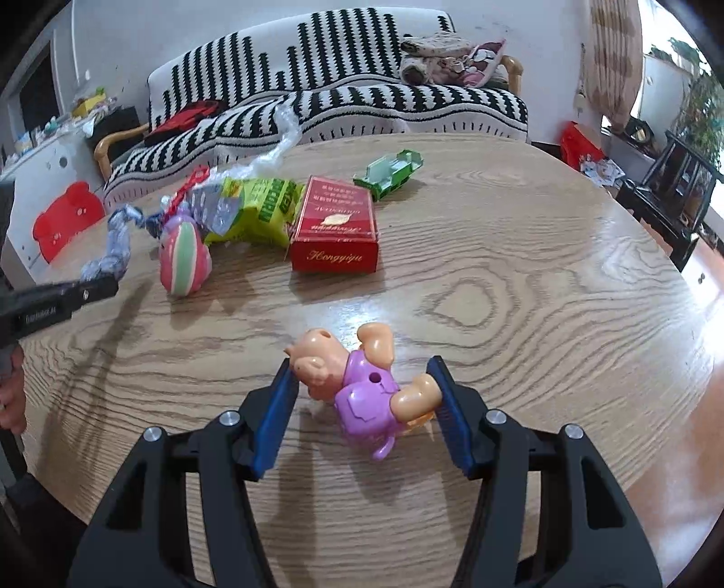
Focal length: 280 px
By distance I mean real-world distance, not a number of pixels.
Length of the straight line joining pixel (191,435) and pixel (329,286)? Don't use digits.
thirteen centimetres
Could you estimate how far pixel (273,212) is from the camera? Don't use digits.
twenty centimetres
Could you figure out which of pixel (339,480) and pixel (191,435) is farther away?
pixel (339,480)
